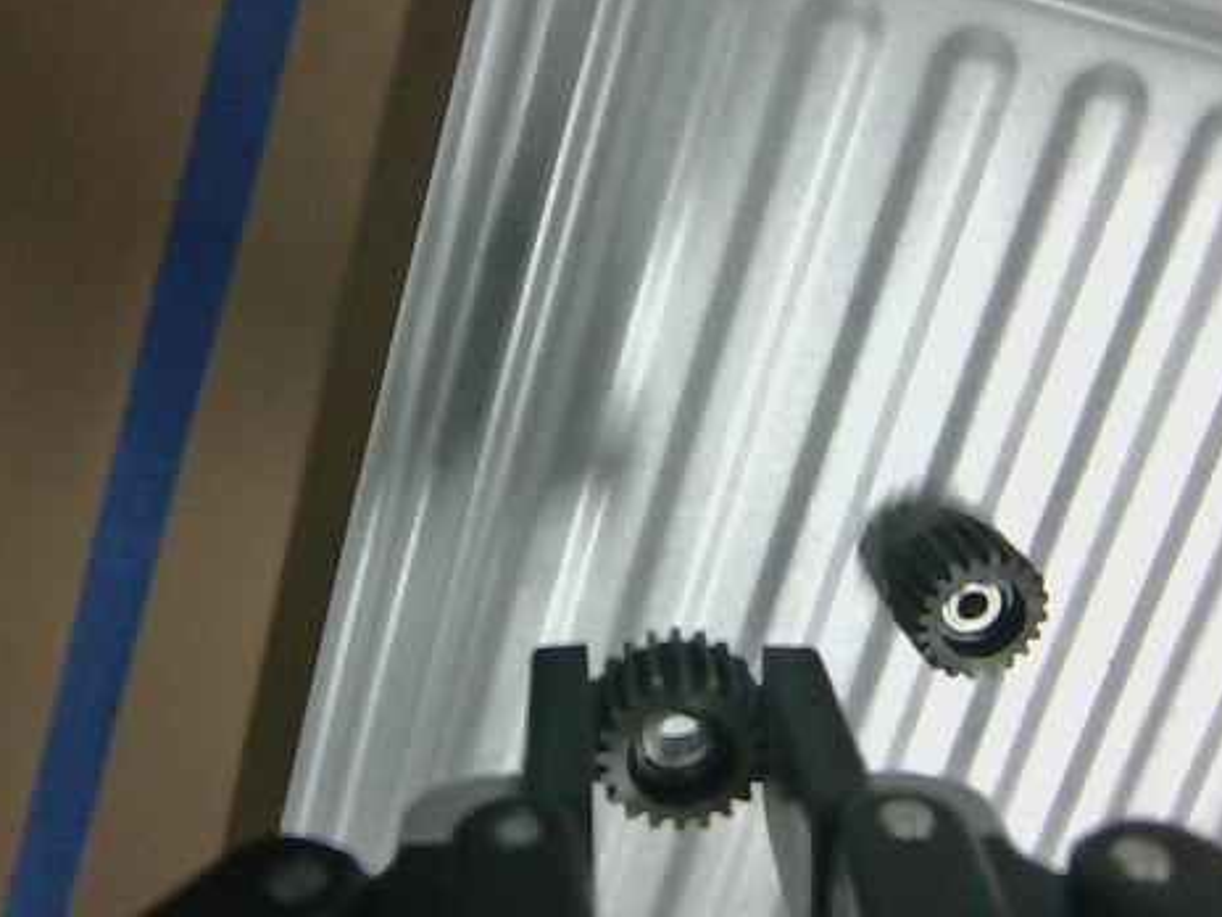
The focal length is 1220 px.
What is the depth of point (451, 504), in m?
0.184
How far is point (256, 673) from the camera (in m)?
0.191
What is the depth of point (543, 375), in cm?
18.1
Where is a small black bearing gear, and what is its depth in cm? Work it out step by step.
Location: (680, 744)
Endpoints: (677, 631), (683, 825)
Apparent span = √((683 - 677)² + (825 - 631)²) = 194 px
True span ≈ 2.2 cm
Depth = focal length · true span / apparent span = 1220 · 2.2 / 194 = 13.8 cm
